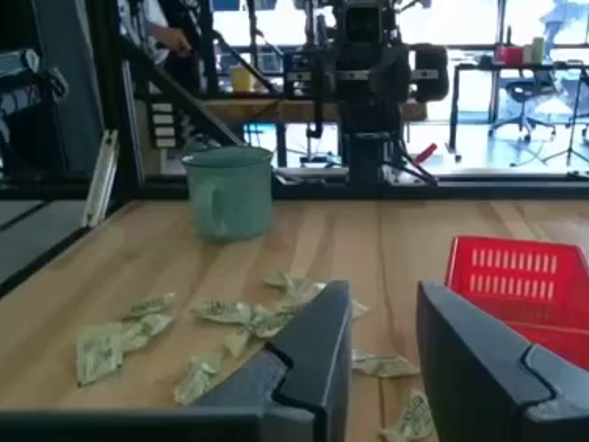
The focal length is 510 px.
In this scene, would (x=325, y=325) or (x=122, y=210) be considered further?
(x=122, y=210)

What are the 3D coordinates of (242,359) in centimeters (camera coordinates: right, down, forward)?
(-4.0, 10.8, 40.5)

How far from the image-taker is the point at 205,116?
0.757 meters

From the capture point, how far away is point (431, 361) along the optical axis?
9.2 centimetres

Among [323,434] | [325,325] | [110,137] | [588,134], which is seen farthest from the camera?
[588,134]

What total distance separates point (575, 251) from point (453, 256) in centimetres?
11.1

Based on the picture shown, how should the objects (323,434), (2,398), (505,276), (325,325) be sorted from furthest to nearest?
1. (505,276)
2. (2,398)
3. (325,325)
4. (323,434)

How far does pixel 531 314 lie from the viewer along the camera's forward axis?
43.4 cm

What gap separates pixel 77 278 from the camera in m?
0.555

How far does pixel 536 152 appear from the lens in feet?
11.549

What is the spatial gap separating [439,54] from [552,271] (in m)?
0.263

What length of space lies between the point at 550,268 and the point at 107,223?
21.92 inches

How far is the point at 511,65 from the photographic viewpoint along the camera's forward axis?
3.737 m

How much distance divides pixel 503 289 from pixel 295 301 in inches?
7.71

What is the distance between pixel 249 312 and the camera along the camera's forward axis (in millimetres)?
459

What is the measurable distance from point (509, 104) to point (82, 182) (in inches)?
148.30

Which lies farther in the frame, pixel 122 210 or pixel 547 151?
pixel 547 151

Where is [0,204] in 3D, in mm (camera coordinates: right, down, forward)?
(-470, -26, 869)

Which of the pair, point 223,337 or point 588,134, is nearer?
point 223,337

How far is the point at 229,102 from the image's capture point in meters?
1.733

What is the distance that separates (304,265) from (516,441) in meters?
0.496

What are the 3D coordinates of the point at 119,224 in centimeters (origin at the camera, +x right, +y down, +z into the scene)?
(-23.0, 0.5, 70.7)

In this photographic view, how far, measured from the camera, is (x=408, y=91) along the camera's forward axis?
557mm
